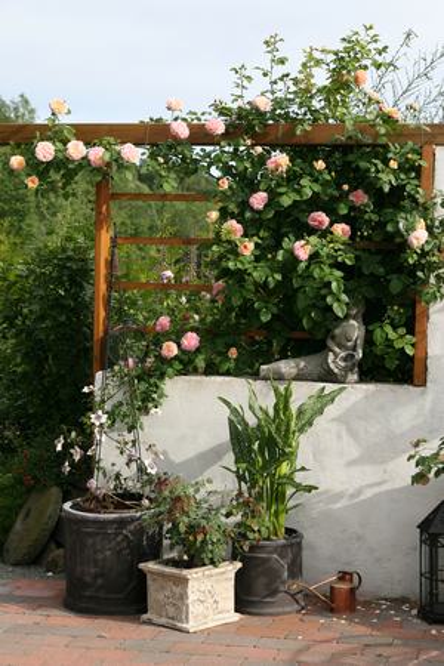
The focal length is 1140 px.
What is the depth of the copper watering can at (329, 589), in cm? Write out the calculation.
Opposite edges: (286, 590), (358, 590)
True size ≈ 36.2 cm
Size in pixels = 358 - 286 = 72 px
Distance from the camera = focal length · true size / size in pixels = 1140 · 36.2 / 72 = 573.2 cm
